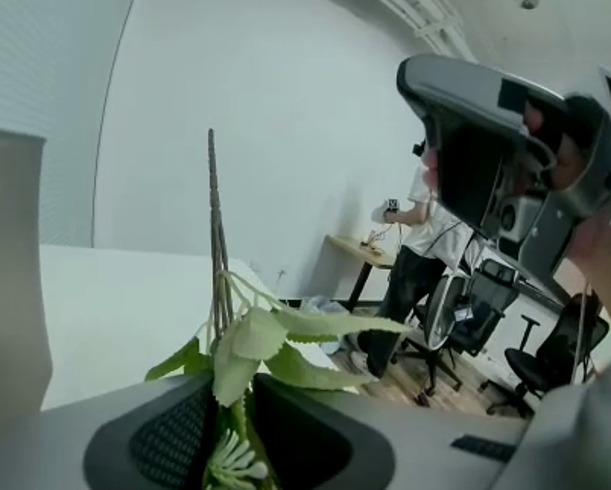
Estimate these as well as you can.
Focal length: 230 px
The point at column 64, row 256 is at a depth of 33.7 cm.
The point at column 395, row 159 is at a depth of 208.5 cm.
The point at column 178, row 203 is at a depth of 116.0 cm.
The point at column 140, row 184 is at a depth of 100.5 cm.
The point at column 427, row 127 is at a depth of 15.7 cm.
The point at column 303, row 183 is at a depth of 162.3 cm.
